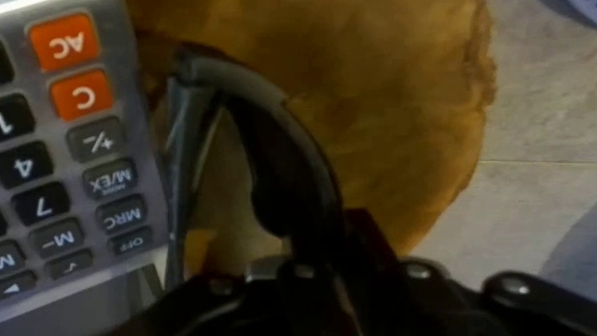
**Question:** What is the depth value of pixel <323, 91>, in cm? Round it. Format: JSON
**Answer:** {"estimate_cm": 15}

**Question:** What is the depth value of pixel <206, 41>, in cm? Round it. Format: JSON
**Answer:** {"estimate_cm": 14}

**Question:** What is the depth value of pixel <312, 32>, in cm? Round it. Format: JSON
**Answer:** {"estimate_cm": 14}

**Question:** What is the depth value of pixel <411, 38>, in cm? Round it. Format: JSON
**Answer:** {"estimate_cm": 15}

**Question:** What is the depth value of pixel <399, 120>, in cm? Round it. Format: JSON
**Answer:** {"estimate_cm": 16}

